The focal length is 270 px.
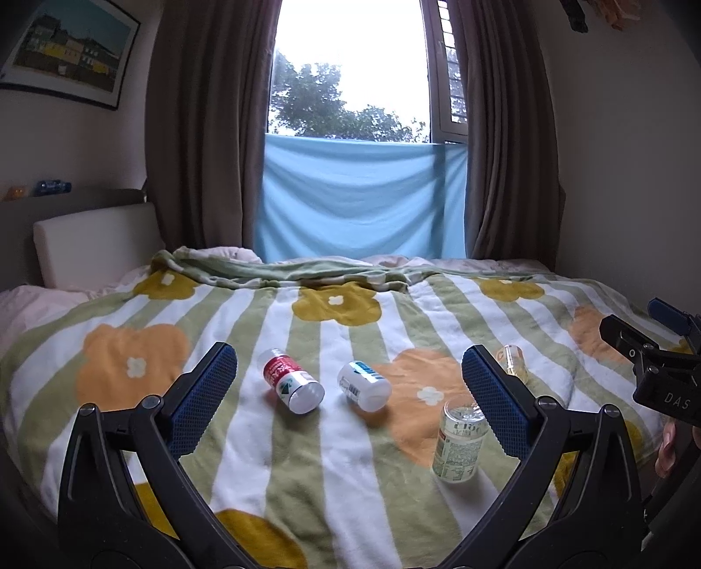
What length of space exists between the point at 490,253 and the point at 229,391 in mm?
1263

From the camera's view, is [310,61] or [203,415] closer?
[203,415]

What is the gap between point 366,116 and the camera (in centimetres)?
121.3

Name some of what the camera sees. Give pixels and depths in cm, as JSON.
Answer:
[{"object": "green-and-white label", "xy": [460, 440], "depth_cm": 23.1}, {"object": "blue label", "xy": [364, 385], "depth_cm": 37.1}, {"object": "red-labelled container", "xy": [292, 381], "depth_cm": 36.7}, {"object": "blanket", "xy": [333, 482], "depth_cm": 24.4}]

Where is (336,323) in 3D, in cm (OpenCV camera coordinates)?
(-3.4, 13.5, 64.9)

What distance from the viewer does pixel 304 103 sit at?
1.153 metres

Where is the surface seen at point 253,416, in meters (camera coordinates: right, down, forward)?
(-0.148, 0.227, 0.350)

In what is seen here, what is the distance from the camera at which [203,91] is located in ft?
2.860

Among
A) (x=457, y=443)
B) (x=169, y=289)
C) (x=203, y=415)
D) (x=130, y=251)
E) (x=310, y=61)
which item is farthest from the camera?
(x=310, y=61)

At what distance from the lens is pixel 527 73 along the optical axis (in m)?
0.951

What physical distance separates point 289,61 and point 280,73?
0.083 m

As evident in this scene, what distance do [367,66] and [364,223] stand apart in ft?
2.842

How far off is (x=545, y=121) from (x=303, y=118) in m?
1.314

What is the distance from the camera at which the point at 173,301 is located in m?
0.600

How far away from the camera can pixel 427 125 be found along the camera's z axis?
1.260 meters

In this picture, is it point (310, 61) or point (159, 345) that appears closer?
point (159, 345)

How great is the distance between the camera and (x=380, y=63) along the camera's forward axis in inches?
44.56

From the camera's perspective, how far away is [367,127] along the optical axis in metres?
1.229
